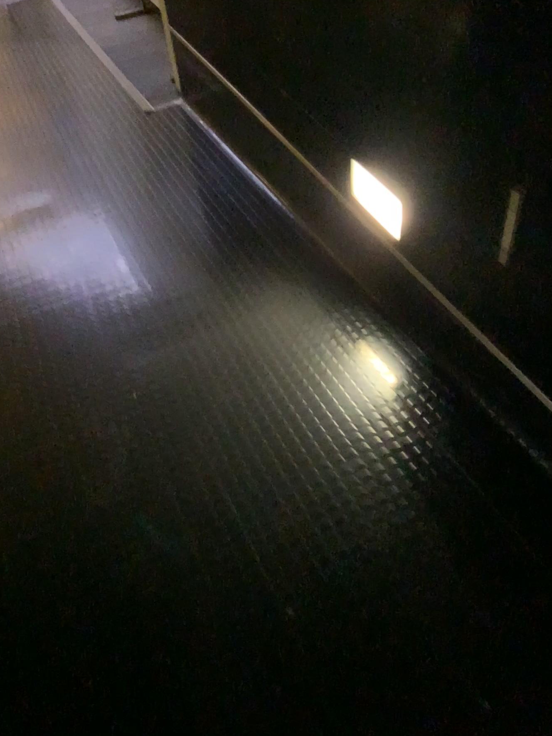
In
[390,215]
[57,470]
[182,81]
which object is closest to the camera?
[57,470]

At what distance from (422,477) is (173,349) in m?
0.81

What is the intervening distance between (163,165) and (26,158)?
26.6 inches

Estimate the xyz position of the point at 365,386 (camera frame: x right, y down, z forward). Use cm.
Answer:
(23, 5, 172)

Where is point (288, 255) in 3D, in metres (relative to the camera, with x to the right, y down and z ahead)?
(0.04, -0.37, 2.19)

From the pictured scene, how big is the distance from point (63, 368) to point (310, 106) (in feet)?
3.37

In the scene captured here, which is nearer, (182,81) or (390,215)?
(390,215)

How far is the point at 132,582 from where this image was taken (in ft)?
4.56

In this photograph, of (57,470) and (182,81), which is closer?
(57,470)

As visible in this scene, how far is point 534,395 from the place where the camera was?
1.42m

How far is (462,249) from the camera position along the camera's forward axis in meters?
1.46

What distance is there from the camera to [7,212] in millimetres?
2629

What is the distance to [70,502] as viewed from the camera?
1552mm

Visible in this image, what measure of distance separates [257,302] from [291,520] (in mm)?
787

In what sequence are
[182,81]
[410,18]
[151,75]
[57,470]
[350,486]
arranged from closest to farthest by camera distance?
[410,18]
[350,486]
[57,470]
[182,81]
[151,75]

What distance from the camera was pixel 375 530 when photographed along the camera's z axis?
1.41 m

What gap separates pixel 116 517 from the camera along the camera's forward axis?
1503 millimetres

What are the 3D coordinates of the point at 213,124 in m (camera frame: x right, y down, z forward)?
(-0.27, -1.04, 2.85)

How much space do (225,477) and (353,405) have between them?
1.22ft

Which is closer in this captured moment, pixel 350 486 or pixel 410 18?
pixel 410 18

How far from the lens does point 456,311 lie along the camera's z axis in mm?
1572

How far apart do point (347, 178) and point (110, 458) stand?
1007 mm

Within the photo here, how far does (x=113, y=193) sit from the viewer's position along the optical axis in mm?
2636
